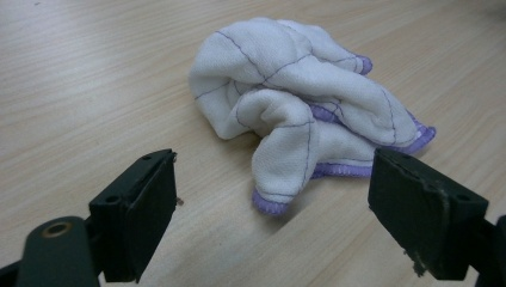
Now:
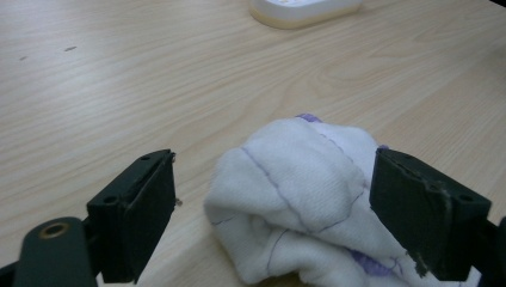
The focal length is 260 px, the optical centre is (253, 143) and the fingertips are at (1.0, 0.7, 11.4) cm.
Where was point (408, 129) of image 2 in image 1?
[375, 51]
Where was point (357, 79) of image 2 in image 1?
[332, 16]
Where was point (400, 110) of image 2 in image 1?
[370, 38]
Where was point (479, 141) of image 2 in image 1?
[440, 61]
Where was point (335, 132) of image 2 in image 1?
[296, 25]
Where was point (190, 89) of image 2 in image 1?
[181, 23]
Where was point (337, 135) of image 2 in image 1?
[295, 26]
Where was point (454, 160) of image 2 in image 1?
[414, 73]
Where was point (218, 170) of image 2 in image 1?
[198, 51]
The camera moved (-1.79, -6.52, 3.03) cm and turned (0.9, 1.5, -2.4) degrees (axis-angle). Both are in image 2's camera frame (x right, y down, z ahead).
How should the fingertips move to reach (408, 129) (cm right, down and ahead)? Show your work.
Same point in image 1: (375, 51)
Lens distortion: small
With the camera's turn undone = (375, 51) rotated by (-0.9, -1.5, 2.4) degrees = (370, 62)
Disparity in y = 62 - 129 = -67 px
Pixels from centre = 62 - 143 = -81 px
Depth = (focal length · move down - pixels from centre · move ahead) / disparity = (260 · (-6.52) - (-81) · 3.03) / (-67) = (-1695.2 - (-245.43)) / (-67) = -1449.77 / (-67) = 21.6 cm
Right of the camera ≈ 13.1 cm
Down from the camera ≈ -1.2 cm
Offset = (right, down, depth) - fingertips = (13.1, -1.2, 21.6) - (1.0, 0.7, 11.4) = (12.1, -1.9, 10.2) cm
Is that point where the fingertips would close? no
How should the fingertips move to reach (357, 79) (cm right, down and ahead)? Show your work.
Same point in image 1: (332, 16)
Lens distortion: small
With the camera's turn undone = (332, 16) rotated by (-0.9, -1.5, 2.4) degrees = (329, 25)
Disparity in y = 25 - 79 = -54 px
Pixels from centre = 25 - 143 = -118 px
Depth = (focal length · move down - pixels from centre · move ahead) / disparity = (260 · (-6.52) - (-118) · 3.03) / (-54) = (-1695.2 - (-357.54)) / (-54) = -1337.66 / (-54) = 24.8 cm
Right of the camera = (x - centre x) · depth / focal length = (357 - 253) · 24.8 / 260 = 9.9 cm
Down from the camera = (y - centre y) · depth / focal length = (79 - 143) · 24.8 / 260 = -6.1 cm
Offset = (right, down, depth) - fingertips = (9.9, -6.1, 24.8) - (1.0, 0.7, 11.4) = (8.9, -6.8, 13.4) cm
Is that point where the fingertips would close? no
